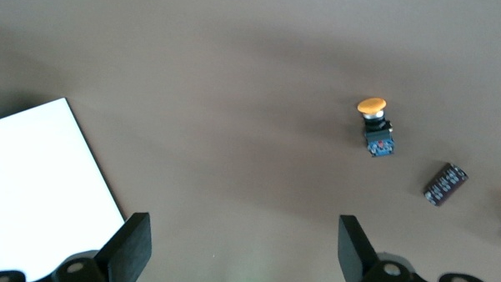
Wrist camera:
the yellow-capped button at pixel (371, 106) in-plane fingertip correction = right 15.5 cm; up 2.6 cm
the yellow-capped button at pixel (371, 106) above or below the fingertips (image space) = above
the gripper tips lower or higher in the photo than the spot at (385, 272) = higher
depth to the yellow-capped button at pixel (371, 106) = 44.6 cm
